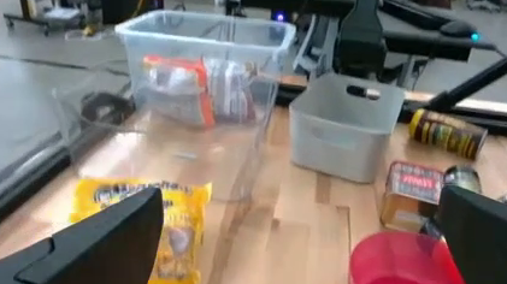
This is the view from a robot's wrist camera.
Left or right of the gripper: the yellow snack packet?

With the gripper as reference, the yellow snack packet sits to the left.

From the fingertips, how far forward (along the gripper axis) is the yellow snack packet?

Depth-wise, along the approach, the yellow snack packet lies in front of the fingers by 0.175 m.

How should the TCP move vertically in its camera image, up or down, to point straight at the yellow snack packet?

To be aimed dead at the yellow snack packet, I should move in my camera view down.

